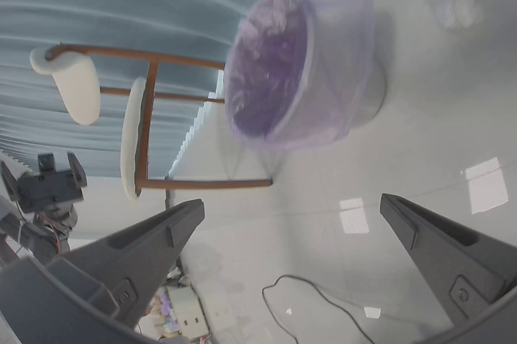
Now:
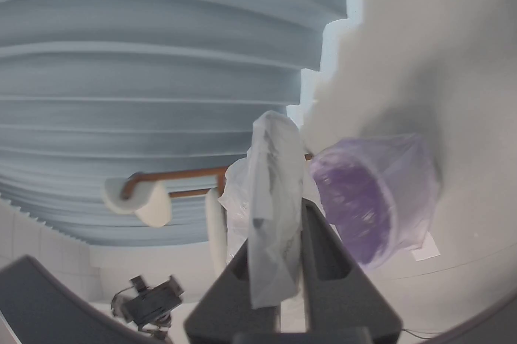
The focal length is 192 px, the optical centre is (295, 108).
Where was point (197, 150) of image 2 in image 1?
[143, 48]
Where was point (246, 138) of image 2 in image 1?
[197, 47]
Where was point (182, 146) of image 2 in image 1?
[128, 40]
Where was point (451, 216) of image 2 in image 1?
[400, 136]
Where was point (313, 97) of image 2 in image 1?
hidden
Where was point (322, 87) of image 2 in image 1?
out of view
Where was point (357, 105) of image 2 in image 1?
hidden
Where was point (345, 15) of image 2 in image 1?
out of view
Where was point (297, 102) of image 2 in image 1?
hidden
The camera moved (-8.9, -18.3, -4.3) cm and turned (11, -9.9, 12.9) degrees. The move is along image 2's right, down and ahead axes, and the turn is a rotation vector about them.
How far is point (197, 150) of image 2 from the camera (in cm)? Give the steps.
Same point in image 1: (143, 48)
Lens distortion: too large to triangulate
Depth by eye ≈ 85.5 cm
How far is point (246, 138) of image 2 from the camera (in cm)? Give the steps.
Same point in image 1: (197, 47)
Lens distortion: too large to triangulate
Depth by eye ≈ 96.9 cm
